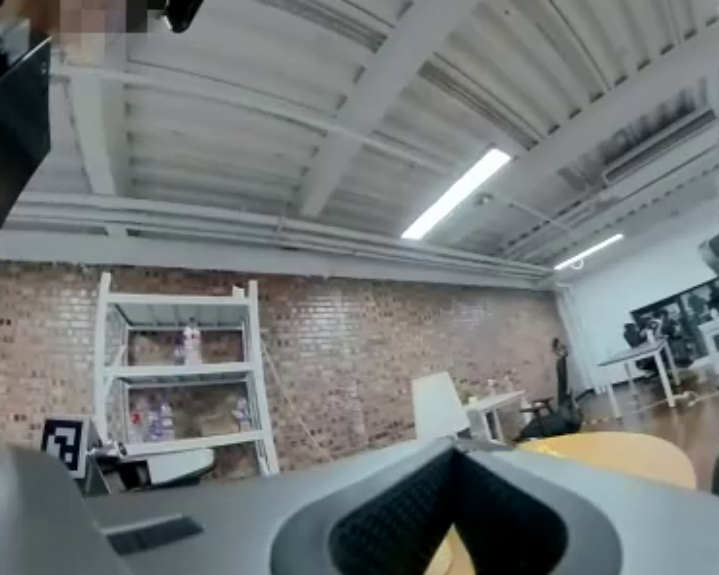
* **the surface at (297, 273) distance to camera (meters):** 2.99
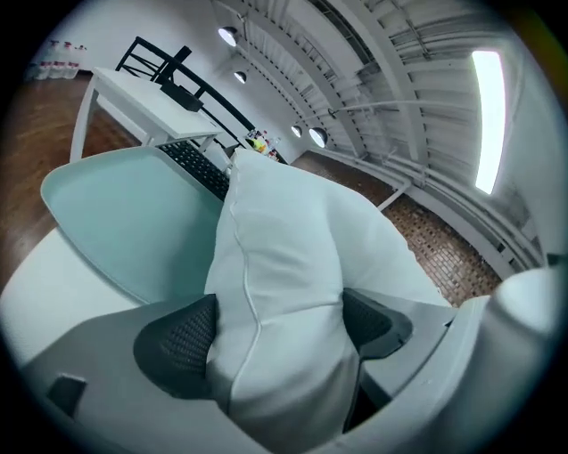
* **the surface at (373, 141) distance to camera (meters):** 2.53
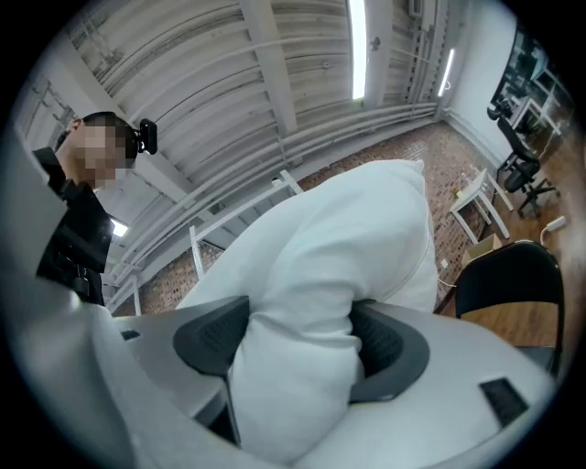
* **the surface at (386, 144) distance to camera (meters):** 1.96
